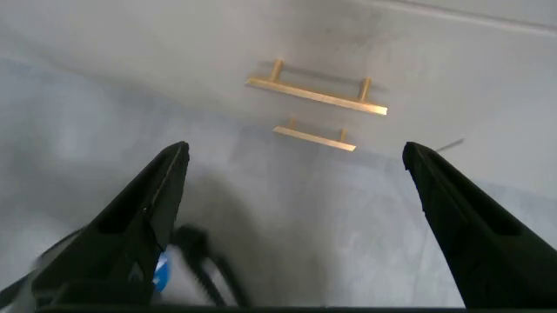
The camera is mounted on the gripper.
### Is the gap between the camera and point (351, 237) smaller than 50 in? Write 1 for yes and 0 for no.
1

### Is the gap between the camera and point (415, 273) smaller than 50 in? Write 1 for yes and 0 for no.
1

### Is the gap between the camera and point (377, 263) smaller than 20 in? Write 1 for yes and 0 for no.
0

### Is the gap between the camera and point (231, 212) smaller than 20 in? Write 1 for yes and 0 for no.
0

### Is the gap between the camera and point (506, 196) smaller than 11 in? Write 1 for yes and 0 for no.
0

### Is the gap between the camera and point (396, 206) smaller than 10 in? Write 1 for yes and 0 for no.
0

